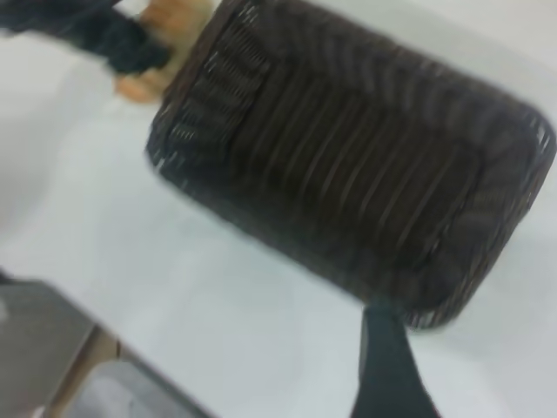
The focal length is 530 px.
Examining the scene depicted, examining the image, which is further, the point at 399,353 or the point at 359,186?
the point at 359,186

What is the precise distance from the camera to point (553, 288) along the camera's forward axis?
460 mm

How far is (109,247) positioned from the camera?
0.58 meters

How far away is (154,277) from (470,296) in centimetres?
32.1

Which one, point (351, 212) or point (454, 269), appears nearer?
point (454, 269)

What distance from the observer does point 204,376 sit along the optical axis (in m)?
0.54

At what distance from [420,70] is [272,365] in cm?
30.2

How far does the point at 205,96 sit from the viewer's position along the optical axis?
0.49m

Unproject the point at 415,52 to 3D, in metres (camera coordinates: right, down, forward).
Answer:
(0.111, -0.126, 0.416)

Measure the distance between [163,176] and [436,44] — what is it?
28.9cm

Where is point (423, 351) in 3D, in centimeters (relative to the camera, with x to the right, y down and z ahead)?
(13.5, 12.5, 48.2)

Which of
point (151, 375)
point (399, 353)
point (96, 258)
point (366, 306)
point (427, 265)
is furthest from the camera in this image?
point (151, 375)

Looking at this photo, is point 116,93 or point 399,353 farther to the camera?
point 116,93

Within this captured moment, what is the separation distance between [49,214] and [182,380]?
24.4 centimetres

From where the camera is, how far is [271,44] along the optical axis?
526 mm

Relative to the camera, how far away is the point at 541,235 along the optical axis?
0.47m

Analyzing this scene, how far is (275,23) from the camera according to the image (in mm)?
483

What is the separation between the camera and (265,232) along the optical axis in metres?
0.43

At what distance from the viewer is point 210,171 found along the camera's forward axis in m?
0.53

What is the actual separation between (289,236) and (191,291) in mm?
166

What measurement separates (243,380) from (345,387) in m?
0.10

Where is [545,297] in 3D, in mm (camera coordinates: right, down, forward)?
(234, 72, 461)

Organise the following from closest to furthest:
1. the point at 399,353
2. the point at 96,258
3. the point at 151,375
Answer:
the point at 399,353
the point at 96,258
the point at 151,375
